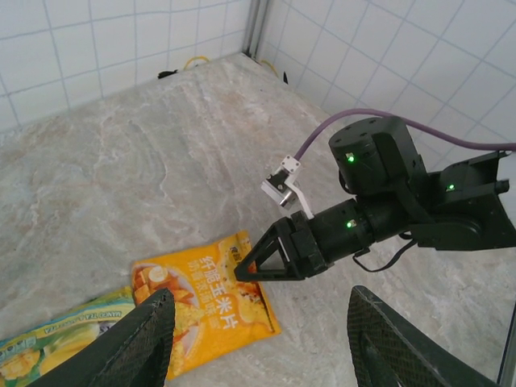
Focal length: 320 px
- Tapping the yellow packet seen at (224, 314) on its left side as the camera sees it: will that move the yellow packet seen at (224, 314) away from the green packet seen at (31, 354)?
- yes
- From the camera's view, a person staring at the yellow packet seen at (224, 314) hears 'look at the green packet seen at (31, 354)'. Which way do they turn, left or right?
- left
